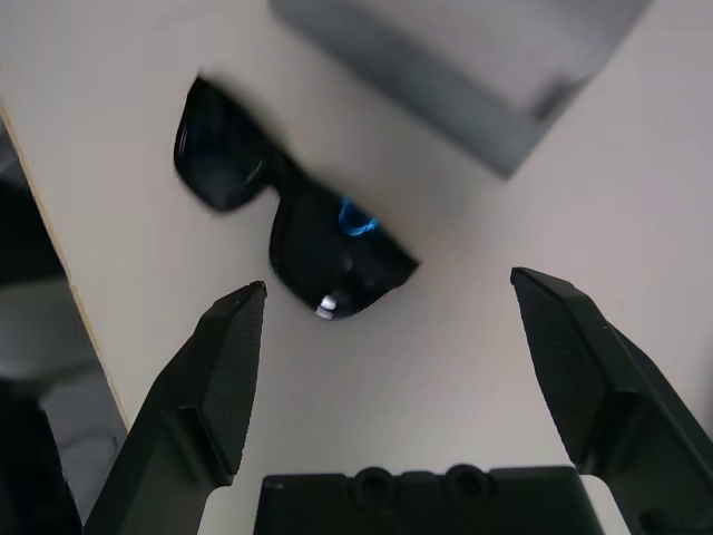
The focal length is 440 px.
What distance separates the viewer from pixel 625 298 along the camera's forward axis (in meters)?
0.202

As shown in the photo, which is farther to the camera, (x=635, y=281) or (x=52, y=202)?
(x=52, y=202)

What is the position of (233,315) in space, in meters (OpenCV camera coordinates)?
(-0.028, 0.012, 0.104)

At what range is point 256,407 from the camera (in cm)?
20.9

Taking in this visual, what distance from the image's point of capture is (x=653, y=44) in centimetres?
22.3

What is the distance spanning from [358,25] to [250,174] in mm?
89

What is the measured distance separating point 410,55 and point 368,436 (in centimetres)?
17.9

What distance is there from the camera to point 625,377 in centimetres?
7.7

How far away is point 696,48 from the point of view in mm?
221

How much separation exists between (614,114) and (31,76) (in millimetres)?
331

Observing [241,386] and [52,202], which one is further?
[52,202]

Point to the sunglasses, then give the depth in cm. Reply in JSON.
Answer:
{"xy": [290, 217], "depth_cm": 20.6}

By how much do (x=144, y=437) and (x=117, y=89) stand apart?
0.244 metres

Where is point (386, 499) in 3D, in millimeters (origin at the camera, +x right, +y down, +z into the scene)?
(5, 33, 62)

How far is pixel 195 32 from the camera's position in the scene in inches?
9.96

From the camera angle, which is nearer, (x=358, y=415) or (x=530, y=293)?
(x=530, y=293)

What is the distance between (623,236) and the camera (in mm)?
207

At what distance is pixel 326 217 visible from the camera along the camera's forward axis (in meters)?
0.200
